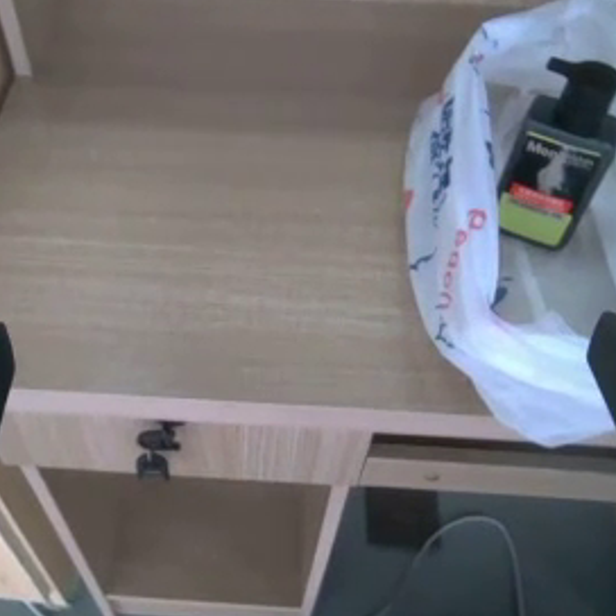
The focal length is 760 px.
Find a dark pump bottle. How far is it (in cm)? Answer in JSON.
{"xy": [569, 139], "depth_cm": 48.4}
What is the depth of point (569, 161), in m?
0.496
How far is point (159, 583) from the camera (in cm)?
101.8
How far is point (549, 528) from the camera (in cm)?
118.1
